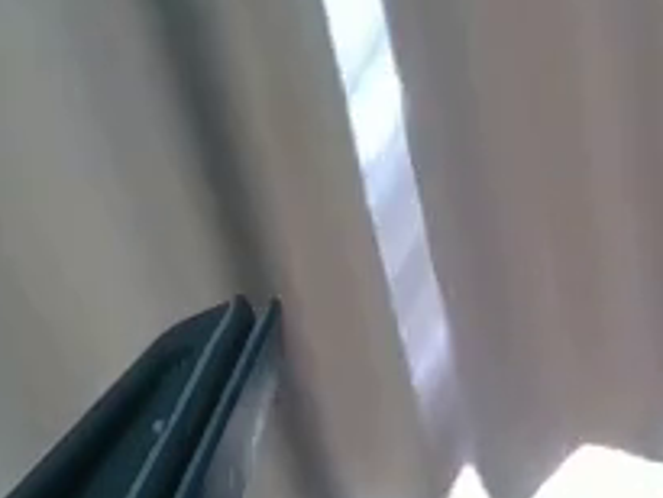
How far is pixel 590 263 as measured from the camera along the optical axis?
101.6cm

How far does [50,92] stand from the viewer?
35.58 inches

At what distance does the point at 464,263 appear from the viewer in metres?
1.00

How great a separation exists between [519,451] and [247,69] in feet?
1.55

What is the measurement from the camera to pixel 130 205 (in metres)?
0.95

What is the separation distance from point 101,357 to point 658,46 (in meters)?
0.58

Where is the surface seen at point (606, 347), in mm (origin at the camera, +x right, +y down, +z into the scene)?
(282, 99, 1056)

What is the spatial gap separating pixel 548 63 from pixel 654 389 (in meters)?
0.37

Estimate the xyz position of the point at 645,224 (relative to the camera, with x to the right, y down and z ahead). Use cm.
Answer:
(30.2, -2.7, 99.3)

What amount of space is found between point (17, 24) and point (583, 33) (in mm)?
443

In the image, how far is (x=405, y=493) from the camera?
1.10m

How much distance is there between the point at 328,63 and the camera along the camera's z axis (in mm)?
900

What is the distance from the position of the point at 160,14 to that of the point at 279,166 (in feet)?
0.50

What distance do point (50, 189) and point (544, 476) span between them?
567 mm

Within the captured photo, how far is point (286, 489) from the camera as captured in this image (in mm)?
1118

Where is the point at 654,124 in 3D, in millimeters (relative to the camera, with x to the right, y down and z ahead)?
(299, -119, 957)

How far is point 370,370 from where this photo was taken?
103.6 centimetres

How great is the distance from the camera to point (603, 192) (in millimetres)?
980
